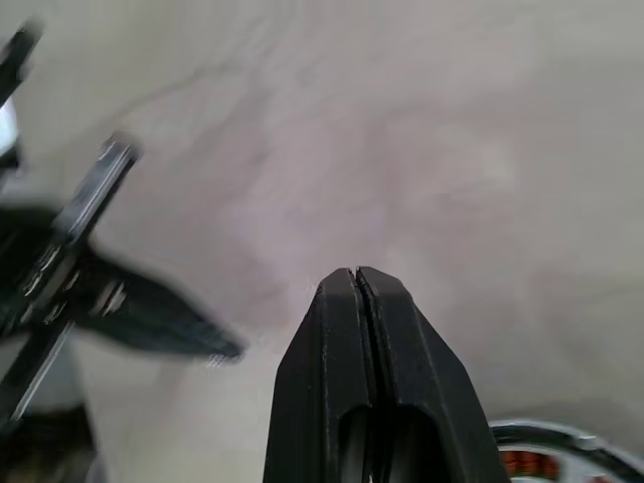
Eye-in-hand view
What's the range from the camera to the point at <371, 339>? Looks like 0.069 meters.
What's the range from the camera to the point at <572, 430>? Looks like 0.120 meters.
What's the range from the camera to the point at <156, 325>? Looks like 0.147 meters.
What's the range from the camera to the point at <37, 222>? Looks like 0.144 meters.
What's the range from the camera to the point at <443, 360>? Looks like 0.066 meters.
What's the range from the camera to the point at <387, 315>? Looks like 0.071 meters.
